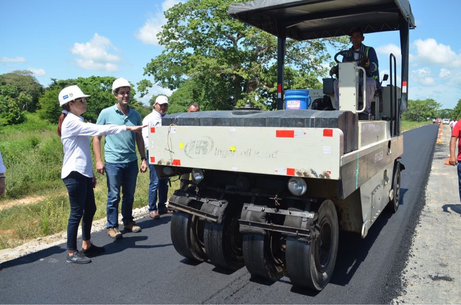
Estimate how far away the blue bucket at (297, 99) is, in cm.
538.7
